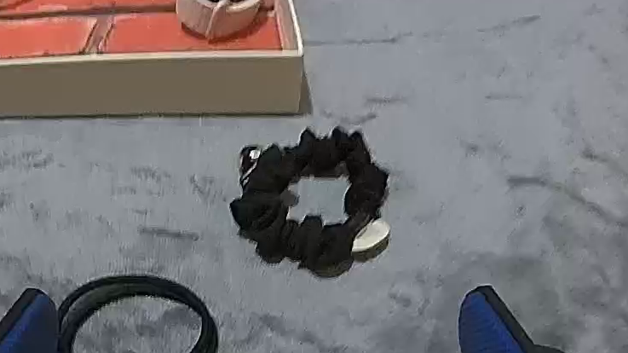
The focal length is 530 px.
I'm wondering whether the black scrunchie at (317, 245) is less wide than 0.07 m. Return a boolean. true
